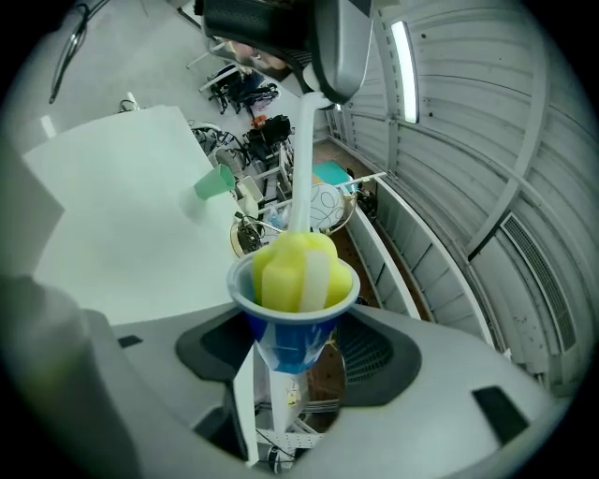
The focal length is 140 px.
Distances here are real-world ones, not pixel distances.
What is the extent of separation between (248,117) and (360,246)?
17.146ft

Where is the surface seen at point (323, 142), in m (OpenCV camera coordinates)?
(0.946, -3.468, 4.682)

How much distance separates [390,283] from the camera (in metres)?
0.938

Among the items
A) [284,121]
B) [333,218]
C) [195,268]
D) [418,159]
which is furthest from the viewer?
[284,121]

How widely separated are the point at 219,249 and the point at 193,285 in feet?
0.448

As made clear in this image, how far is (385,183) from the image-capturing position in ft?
4.506

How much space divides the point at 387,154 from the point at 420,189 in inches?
34.56

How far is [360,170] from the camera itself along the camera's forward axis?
2.897m

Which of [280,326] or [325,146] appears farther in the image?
[325,146]

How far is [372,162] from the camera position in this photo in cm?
276.7

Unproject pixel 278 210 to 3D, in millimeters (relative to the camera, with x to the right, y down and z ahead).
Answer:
(-243, -306, 1732)

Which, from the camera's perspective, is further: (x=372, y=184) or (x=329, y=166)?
(x=329, y=166)

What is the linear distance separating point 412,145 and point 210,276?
2.961 metres

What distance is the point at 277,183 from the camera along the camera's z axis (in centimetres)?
223.7

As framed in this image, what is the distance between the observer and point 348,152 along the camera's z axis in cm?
362.6

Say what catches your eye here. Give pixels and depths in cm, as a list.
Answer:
- blue cup (296, 334): 5.6 cm

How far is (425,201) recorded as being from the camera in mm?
1883

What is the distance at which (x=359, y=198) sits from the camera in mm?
1289
